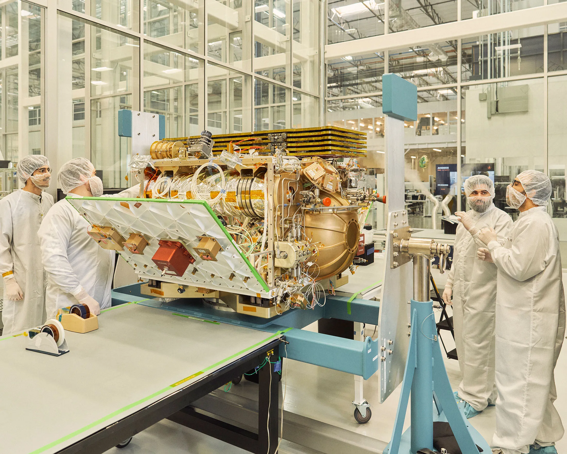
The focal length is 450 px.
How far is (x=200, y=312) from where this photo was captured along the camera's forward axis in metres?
2.38

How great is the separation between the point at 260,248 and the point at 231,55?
4869mm

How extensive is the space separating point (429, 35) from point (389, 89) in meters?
6.21

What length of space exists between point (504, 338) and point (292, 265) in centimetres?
125

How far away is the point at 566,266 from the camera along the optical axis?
242 inches

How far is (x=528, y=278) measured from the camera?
2301 millimetres

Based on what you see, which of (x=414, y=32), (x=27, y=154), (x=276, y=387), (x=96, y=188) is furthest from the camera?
(x=414, y=32)

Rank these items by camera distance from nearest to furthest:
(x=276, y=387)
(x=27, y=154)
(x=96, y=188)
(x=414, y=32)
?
(x=276, y=387), (x=96, y=188), (x=27, y=154), (x=414, y=32)

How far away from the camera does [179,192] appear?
2443 mm

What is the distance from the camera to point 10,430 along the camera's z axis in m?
1.26

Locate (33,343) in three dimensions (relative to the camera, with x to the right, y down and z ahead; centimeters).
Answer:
(-103, 48, 184)

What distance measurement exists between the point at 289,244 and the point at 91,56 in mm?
3448

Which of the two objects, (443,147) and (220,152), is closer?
(220,152)

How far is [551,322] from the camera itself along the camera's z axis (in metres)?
2.29

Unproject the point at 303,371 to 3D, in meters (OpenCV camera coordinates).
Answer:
(0.17, 1.19, 3.70)

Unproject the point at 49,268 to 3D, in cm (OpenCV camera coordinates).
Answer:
(-119, 21, 227)

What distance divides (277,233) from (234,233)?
0.77ft

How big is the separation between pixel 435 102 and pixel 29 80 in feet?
19.8

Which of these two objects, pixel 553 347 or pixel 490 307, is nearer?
pixel 553 347

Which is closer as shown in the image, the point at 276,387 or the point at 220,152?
the point at 276,387

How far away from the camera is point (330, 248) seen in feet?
7.45

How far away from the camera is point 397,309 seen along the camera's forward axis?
6.21ft

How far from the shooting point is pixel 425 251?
178 cm
